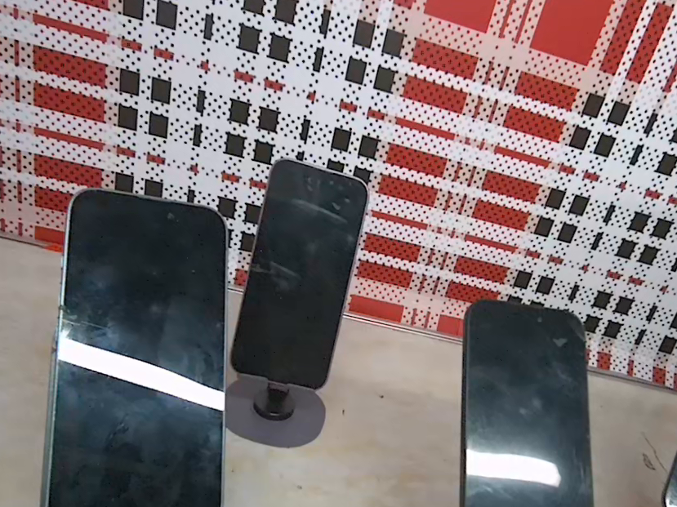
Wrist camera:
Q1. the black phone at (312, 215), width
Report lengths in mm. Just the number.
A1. 70

